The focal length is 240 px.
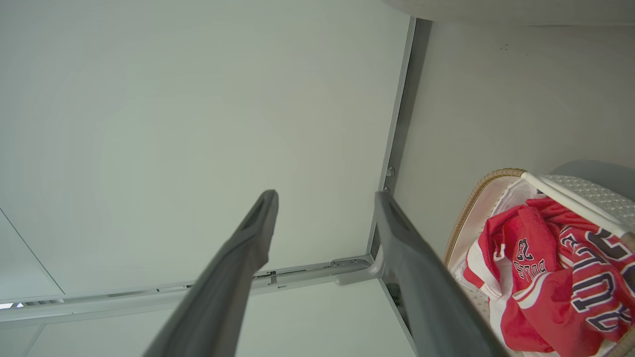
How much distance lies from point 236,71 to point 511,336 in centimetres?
82.6

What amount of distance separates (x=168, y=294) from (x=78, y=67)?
2.614ft

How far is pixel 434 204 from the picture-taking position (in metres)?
0.75

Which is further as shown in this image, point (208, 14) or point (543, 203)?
point (208, 14)

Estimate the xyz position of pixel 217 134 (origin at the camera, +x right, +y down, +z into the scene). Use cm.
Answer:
(-30.9, -18.9, 72.1)

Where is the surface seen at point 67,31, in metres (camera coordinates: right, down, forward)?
(-0.589, -0.384, 0.511)

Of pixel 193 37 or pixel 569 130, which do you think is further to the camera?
pixel 193 37

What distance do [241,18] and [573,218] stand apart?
76.8 cm

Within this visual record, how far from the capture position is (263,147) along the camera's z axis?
770 mm

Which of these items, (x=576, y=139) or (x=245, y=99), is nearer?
(x=576, y=139)

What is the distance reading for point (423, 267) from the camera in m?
0.07

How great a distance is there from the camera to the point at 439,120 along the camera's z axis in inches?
27.50

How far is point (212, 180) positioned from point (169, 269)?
1.537 ft

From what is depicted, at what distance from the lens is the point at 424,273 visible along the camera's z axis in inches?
2.83

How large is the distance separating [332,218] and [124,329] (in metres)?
0.85

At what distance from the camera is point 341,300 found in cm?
91.7

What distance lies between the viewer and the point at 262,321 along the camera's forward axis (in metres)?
0.83

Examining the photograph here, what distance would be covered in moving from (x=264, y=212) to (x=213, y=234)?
909 millimetres

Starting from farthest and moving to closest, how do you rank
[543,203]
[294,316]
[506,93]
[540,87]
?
[294,316]
[506,93]
[540,87]
[543,203]

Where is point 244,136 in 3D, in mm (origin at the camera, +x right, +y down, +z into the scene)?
(-232, -187, 740)

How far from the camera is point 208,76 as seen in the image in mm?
638

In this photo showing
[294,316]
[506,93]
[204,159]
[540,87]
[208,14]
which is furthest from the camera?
[294,316]

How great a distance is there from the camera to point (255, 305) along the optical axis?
34.54 inches
